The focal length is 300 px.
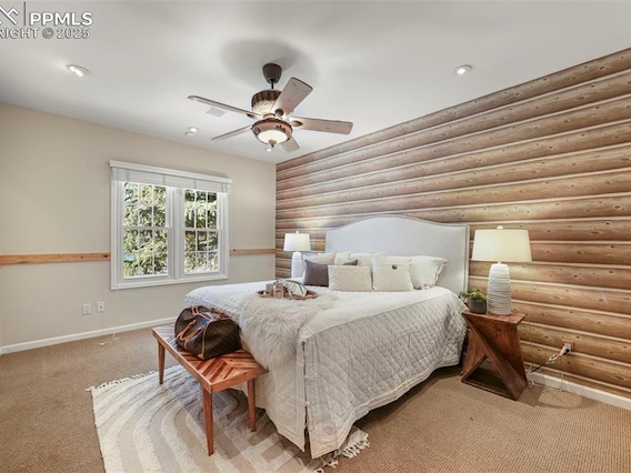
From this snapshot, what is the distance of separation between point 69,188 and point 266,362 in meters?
3.30

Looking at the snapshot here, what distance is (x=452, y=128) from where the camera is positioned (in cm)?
319

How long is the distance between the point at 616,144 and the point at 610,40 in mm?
723

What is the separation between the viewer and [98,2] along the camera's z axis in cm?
178

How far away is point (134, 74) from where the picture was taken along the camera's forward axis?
8.40 feet

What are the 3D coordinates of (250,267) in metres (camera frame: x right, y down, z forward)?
(-1.13, 0.53, 5.17)

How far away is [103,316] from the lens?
144 inches

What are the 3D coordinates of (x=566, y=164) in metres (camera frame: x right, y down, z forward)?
(2.03, -0.58, 2.50)

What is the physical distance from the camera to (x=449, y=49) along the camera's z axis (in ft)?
7.41

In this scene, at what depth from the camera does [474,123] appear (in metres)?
3.02

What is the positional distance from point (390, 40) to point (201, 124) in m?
2.43

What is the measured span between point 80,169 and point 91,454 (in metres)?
3.15

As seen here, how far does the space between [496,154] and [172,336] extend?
3.27 meters

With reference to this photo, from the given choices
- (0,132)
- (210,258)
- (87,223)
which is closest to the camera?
(0,132)

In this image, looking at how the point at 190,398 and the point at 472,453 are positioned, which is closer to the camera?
the point at 472,453

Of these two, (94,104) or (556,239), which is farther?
(94,104)

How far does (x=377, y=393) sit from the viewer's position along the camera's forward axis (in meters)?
2.05

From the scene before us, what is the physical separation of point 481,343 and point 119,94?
400cm

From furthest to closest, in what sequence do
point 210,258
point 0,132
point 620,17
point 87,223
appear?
point 210,258, point 87,223, point 0,132, point 620,17

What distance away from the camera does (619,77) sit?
7.51 ft

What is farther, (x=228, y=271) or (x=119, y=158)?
(x=228, y=271)

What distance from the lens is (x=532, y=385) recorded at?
2562 millimetres

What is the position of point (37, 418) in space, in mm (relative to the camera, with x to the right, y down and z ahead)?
(-1876, 1223, 1989)
